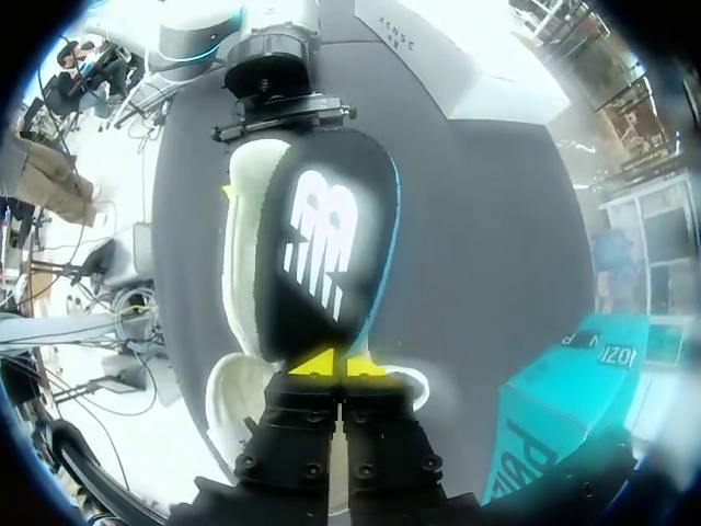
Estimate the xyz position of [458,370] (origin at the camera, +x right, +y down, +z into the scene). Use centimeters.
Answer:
(13.0, 12.0, 22.1)

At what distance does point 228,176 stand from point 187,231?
0.08m

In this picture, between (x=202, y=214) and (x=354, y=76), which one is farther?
(x=354, y=76)

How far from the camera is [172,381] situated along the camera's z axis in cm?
67.3

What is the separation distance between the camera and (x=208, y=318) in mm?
213

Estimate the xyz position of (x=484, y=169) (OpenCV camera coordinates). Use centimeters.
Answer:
(18.5, -12.6, 24.4)

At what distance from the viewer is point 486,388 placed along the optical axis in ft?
0.72

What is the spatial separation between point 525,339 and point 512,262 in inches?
4.23

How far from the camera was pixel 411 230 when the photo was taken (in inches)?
9.08

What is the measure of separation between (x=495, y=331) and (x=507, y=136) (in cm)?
29.4

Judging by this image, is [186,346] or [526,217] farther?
[526,217]

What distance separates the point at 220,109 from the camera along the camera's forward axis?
0.775 ft

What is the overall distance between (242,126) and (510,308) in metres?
0.36

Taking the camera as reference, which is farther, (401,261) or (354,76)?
(354,76)

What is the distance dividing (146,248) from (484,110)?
113.9 centimetres

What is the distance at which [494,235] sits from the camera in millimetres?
236

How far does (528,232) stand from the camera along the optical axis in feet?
0.79

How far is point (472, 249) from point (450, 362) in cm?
12.9

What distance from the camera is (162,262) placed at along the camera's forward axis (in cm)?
21.5

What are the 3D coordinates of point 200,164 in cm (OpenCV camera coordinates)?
(-17.7, -12.5, 22.8)

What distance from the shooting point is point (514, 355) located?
225 millimetres
